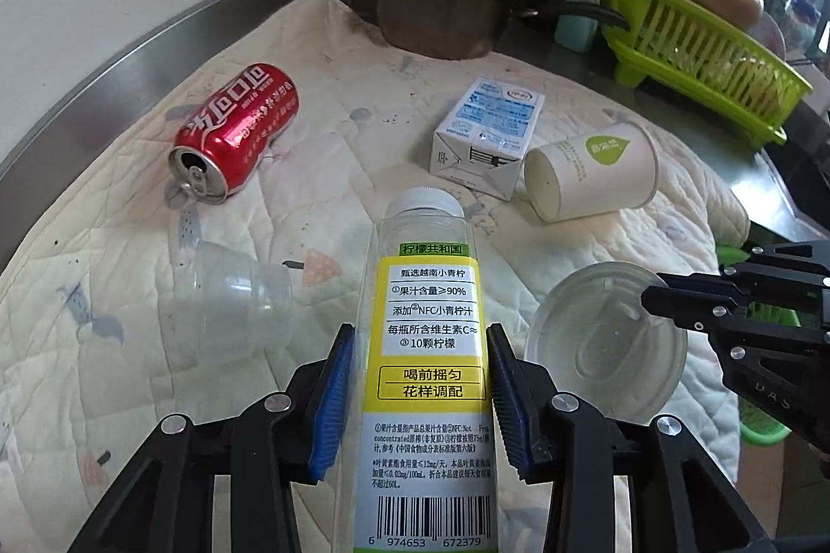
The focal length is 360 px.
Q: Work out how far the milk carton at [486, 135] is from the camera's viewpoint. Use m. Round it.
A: 0.24 meters
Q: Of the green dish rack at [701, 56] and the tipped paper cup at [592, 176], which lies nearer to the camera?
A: the tipped paper cup
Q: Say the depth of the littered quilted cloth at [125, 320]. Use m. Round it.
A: 0.18 meters
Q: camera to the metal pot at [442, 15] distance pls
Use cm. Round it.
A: 36 centimeters
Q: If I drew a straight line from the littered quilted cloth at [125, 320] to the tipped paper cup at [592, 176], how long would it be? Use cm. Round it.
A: 32 centimeters
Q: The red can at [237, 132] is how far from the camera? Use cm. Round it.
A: 21 centimeters
